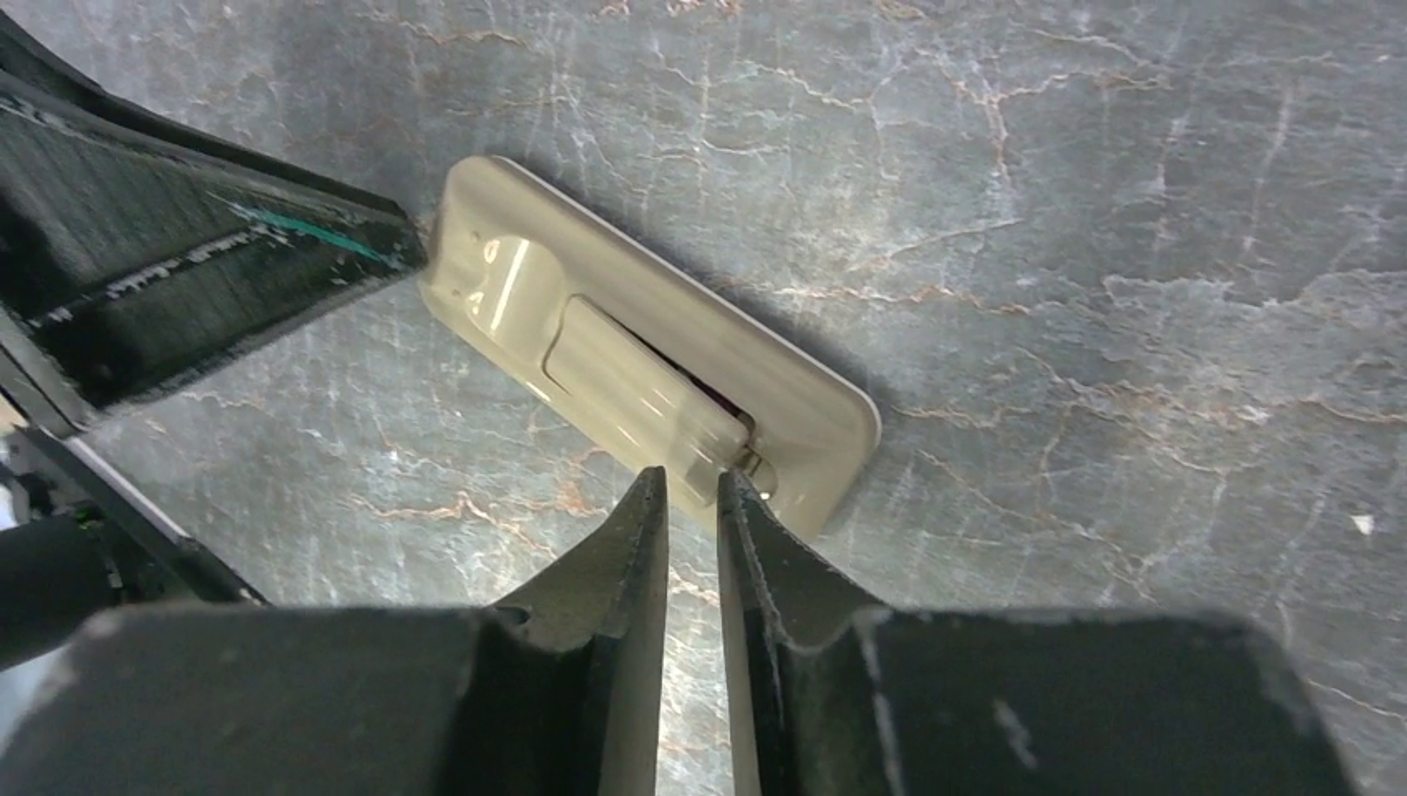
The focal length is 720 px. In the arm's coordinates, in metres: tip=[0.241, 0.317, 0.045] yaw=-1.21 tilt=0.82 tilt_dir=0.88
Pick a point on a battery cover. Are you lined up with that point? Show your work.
Battery cover: at (639, 390)
Going straight down, the gripper lands at: (715, 467)
Error right in the picture ≈ -0.020 m
Error up in the picture ≈ 0.015 m
Picture right, in the arm's axes = (cos(yaw), sin(yaw)) = (cos(-1.21), sin(-1.21)) = (0.353, -0.936)
Picture up, in the arm's axes = (-sin(yaw), cos(yaw)) = (0.936, 0.353)
Move = error right × picture right + error up × picture up = -0.020 × (0.353, -0.936) + 0.015 × (0.936, 0.353) = (0.007, 0.024) m
Target = tip + move = (0.241, 0.317) + (0.007, 0.024) = (0.248, 0.341) m
Length of the move = √(0.007² + 0.024²) = 0.025 m
Lined up (within 0.02 m)? 0.025 ≥ 0.02, so no
